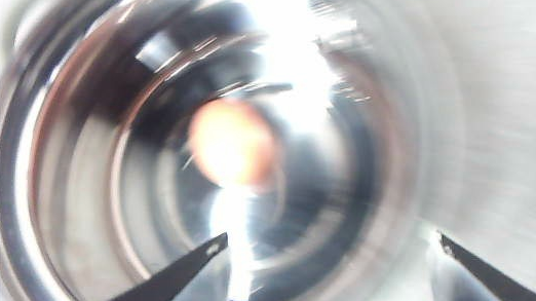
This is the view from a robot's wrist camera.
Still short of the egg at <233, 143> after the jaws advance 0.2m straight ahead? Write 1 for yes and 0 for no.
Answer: 0
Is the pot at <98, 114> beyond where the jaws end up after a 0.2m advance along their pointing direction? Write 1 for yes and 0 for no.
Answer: 0
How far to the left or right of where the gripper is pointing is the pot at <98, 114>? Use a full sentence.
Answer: The arm's lateral step to align the jaws with the pot at <98, 114> is 0.141m to the left.
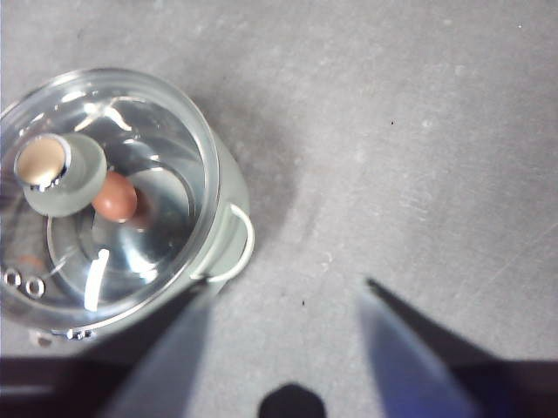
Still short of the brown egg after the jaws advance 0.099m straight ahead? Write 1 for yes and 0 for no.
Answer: 1
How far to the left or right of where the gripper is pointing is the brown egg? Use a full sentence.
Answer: The arm's lateral step to align the jaws with the brown egg is 0.166m to the left.
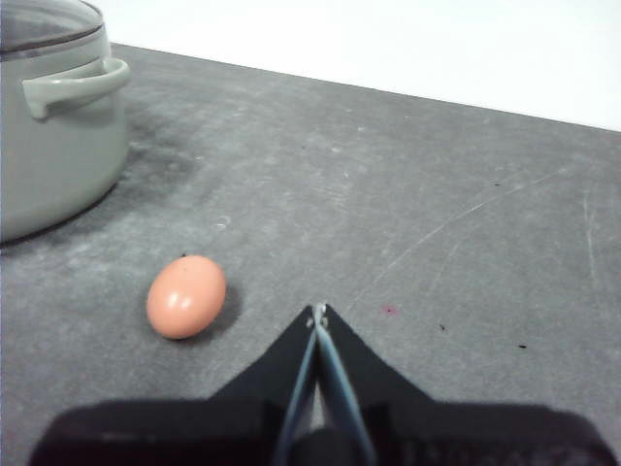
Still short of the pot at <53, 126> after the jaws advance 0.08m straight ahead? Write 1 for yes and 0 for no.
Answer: 1
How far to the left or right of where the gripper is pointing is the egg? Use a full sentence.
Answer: The arm's lateral step to align the jaws with the egg is 0.074m to the left.
